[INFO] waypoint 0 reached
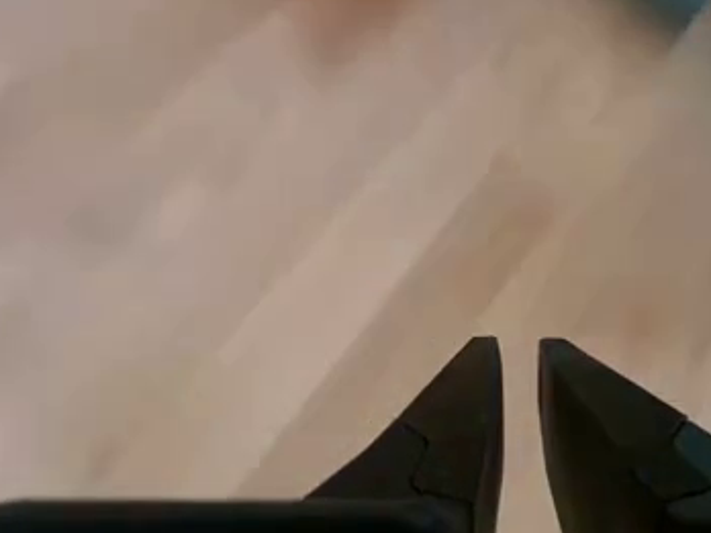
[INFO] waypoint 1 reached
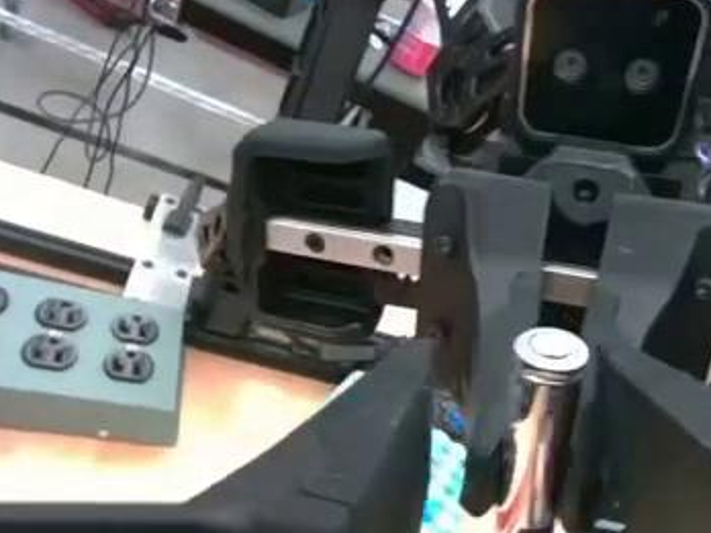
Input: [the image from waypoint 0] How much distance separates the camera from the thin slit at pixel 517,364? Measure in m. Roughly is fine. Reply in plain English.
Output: The camera is separated from the thin slit at pixel 517,364 by 0.35 m.
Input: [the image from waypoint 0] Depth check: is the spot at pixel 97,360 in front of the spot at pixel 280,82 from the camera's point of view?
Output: yes
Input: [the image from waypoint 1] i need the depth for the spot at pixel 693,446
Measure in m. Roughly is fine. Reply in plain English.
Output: The depth of the spot at pixel 693,446 is 0.07 m.
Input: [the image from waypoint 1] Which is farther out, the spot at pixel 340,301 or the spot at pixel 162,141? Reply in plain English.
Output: Between the spot at pixel 340,301 and the spot at pixel 162,141, the more distant from the lens is the spot at pixel 162,141.
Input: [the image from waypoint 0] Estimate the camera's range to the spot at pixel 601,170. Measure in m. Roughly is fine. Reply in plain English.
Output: The image puts the spot at pixel 601,170 at a depth of 0.39 m.
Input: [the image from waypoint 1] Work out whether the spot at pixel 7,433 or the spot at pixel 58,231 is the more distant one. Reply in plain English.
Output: Checking the spot at pixel 7,433 against the spot at pixel 58,231, the farther from the camera turns out to be the spot at pixel 58,231.
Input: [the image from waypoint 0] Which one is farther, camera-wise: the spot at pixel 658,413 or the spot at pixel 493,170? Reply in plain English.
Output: Comparing how far the spot at pixel 658,413 and the spot at pixel 493,170 are from the camera, the farther is the spot at pixel 493,170.
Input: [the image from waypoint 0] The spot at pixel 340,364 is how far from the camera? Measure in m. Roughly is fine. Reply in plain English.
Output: The range from the camera to the spot at pixel 340,364 is 0.32 m.
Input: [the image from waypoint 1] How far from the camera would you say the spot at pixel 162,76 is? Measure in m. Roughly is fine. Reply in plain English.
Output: The camera sees the spot at pixel 162,76 at a depth of 2.38 m.
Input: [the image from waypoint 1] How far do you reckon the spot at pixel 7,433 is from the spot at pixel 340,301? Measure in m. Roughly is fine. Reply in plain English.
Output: The actual distance between the spot at pixel 7,433 and the spot at pixel 340,301 is close to 0.37 m.
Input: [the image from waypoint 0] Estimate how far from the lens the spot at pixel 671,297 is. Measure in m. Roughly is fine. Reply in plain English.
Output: From where the picture was taken, the spot at pixel 671,297 is about 0.39 m away.
